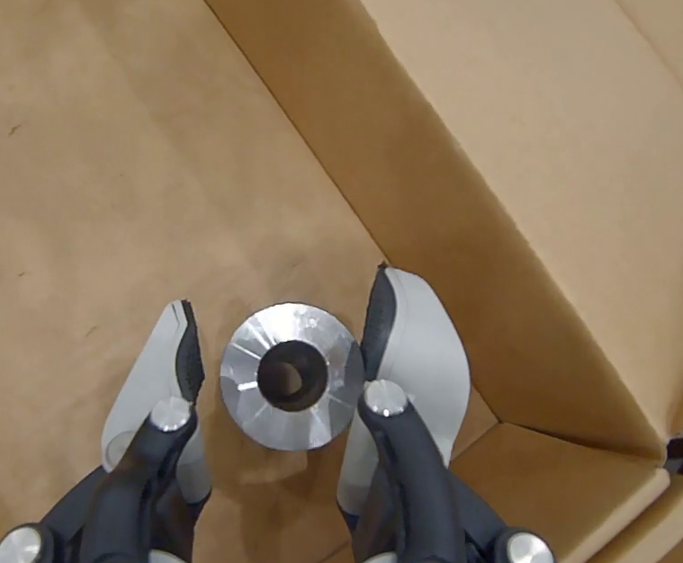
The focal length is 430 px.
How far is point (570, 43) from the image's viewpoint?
0.548 feet

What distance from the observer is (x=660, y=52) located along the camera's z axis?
9.11 inches

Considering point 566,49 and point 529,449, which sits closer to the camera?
point 529,449

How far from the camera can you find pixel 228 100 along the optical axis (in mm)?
169

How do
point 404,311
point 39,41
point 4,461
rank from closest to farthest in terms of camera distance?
point 404,311, point 4,461, point 39,41

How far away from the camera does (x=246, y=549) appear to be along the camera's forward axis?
14.3 cm

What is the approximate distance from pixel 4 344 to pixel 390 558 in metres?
0.152

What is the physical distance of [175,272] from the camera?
15.5 centimetres

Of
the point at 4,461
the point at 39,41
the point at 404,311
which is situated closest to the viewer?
the point at 404,311

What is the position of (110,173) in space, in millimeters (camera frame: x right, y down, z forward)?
(-89, -41, 156)

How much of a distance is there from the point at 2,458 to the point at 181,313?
0.097 meters

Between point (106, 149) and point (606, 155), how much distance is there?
6.83 inches

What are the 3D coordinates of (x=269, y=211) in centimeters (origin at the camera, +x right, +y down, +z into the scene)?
(-2.9, -2.6, 16.4)

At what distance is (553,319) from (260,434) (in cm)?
7.9

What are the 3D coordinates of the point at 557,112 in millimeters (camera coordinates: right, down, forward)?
(64, -50, 136)

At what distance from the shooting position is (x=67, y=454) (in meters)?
0.138

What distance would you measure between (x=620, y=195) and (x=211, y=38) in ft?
0.520

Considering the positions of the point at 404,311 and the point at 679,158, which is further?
the point at 679,158

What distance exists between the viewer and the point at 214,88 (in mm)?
169

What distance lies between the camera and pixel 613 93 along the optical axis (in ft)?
0.551

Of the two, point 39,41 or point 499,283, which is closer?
point 499,283

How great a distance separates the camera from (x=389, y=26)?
11.3 centimetres

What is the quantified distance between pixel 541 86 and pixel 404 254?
66 mm
